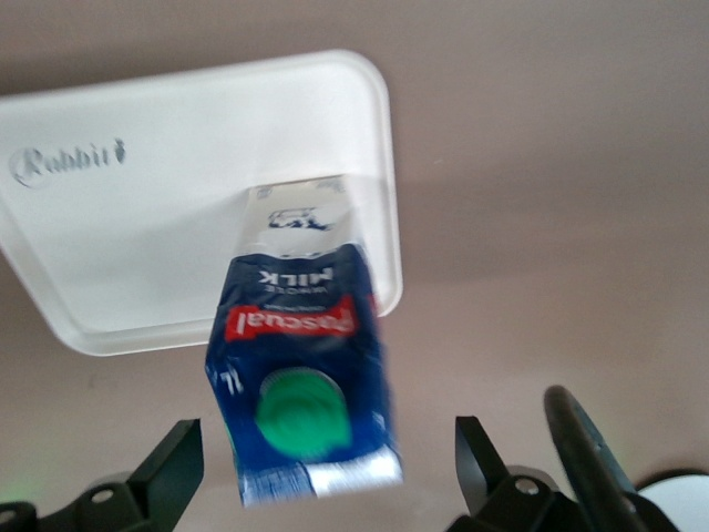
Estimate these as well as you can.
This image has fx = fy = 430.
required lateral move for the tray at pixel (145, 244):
left
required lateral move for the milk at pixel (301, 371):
left
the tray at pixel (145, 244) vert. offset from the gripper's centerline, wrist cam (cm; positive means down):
-5.7
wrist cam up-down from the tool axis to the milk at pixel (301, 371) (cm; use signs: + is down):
-2.0
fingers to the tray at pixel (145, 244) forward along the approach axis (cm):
19.6
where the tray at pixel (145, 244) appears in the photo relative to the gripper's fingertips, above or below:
above
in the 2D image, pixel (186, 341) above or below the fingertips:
above
